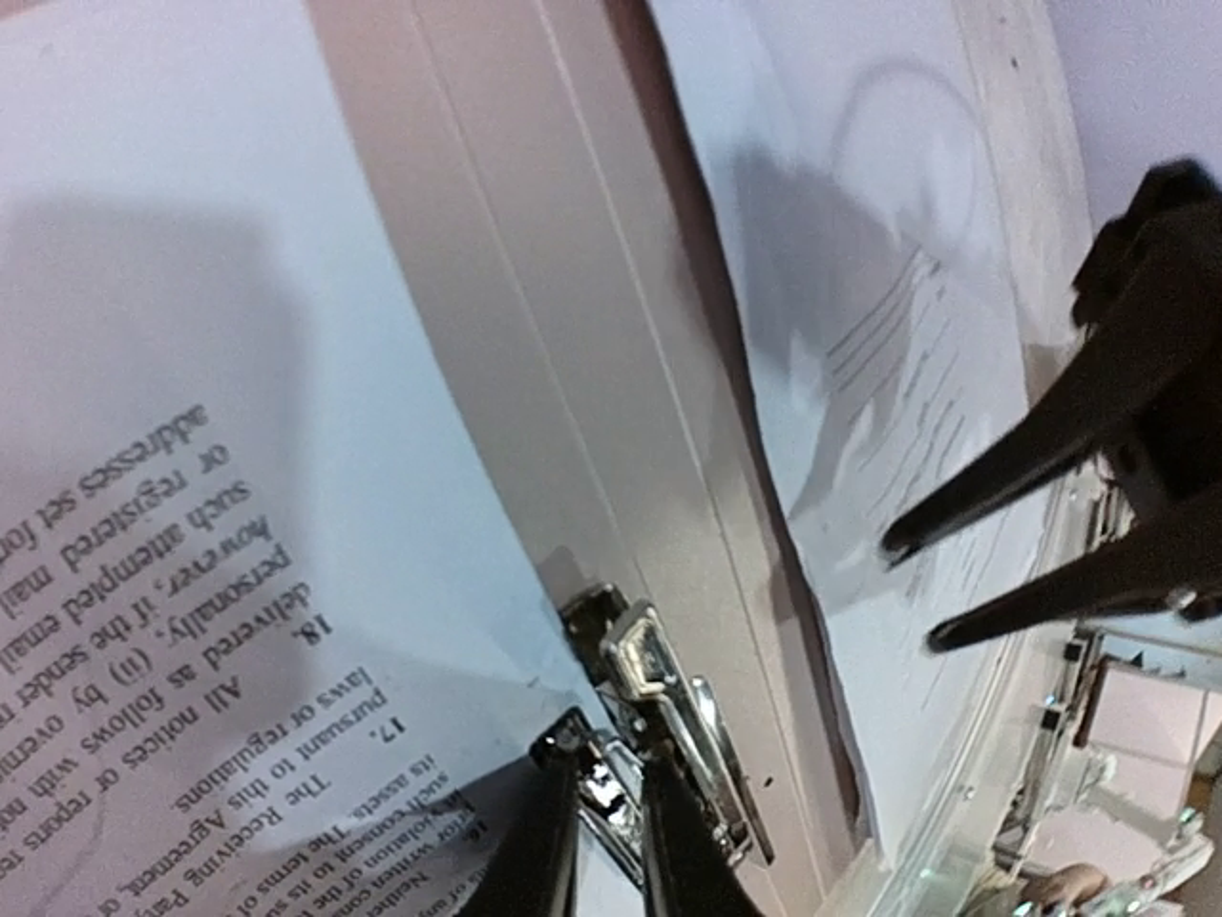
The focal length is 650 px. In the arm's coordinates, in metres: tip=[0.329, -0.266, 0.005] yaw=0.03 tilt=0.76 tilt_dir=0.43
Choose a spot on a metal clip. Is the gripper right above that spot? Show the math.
Metal clip: at (663, 711)
Where the gripper would land: (589, 772)
Gap right in the picture ≈ 0.013 m
Gap up in the picture ≈ 0.009 m
Picture right, in the arm's axes = (cos(yaw), sin(yaw)) = (cos(0.03), sin(0.03)) = (1.000, 0.030)
Picture up, in the arm's axes = (-sin(yaw), cos(yaw)) = (-0.030, 1.000)
Move = gap right × picture right + gap up × picture up = 0.013 × (1.000, 0.030) + 0.009 × (-0.030, 1.000) = (0.013, 0.009) m
Goal = tip + move = (0.329, -0.266) + (0.013, 0.009) = (0.342, -0.257) m
Distance to move = √(0.013² + 0.009²) = 0.016 m
Lined up (within 0.02 m)? 0.016 < 0.02, so yes
